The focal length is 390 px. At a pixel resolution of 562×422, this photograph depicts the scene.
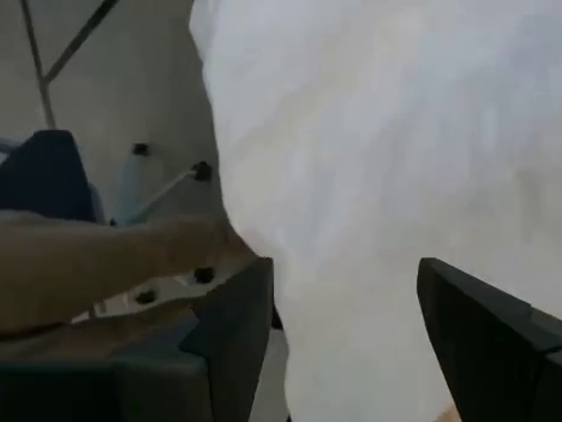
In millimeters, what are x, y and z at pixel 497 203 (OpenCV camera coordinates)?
(109, -4, 185)

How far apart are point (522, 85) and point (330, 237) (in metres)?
0.132

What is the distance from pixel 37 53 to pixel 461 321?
2.785 m

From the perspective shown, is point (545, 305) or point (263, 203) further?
point (263, 203)

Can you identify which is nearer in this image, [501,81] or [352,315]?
[501,81]

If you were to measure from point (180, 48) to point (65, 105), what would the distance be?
0.925 meters

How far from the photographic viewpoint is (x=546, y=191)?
172mm

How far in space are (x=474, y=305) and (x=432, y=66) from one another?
0.165m

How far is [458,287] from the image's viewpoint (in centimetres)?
8.0

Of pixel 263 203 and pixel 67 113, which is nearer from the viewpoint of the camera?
pixel 263 203

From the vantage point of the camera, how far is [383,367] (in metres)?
0.226

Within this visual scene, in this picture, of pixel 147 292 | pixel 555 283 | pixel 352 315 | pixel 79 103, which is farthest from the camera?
pixel 79 103

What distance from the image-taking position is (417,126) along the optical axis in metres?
0.208

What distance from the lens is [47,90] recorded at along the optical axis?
2.253 m

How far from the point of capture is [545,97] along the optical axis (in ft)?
0.551

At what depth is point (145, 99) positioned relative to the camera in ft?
5.582

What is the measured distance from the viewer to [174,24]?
1.580 metres

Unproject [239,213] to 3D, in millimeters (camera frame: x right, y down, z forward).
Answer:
(-28, 2, 272)

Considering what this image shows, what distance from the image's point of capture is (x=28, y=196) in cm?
122.1

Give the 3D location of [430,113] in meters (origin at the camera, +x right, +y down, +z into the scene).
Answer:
(0.080, -0.052, 0.203)

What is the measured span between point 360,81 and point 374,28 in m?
0.030

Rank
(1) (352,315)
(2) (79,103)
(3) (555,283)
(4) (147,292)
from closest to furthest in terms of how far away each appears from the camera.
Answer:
(3) (555,283) → (1) (352,315) → (4) (147,292) → (2) (79,103)

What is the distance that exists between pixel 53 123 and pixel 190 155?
113.9 centimetres
